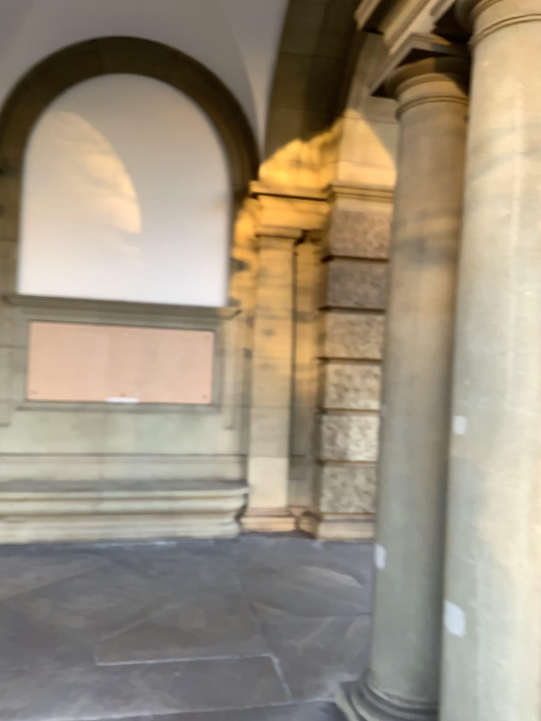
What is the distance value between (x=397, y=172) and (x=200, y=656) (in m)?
2.81

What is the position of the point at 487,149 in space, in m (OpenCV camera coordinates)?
(0.76, -0.71, 2.13)

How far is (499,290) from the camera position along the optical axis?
2.05 meters

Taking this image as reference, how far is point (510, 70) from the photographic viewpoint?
6.87 feet

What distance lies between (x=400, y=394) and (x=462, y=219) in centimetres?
87

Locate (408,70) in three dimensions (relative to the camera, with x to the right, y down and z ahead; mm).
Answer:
(645, -1309, 2818)

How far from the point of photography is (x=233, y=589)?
175 inches

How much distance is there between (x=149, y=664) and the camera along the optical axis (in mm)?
3303

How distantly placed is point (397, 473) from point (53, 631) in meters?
2.39

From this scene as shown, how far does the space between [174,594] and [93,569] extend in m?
0.85

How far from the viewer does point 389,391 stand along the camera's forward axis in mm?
2789

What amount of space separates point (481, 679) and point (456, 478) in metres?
0.66

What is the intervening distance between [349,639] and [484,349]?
239 centimetres

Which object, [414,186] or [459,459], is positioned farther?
[414,186]

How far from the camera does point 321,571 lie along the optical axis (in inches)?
194

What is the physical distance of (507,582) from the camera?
2014mm

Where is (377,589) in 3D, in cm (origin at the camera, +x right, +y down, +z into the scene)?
(49, 107, 276)

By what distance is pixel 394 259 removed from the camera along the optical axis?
2.82m

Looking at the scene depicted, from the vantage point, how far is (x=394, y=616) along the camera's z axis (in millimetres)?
2707
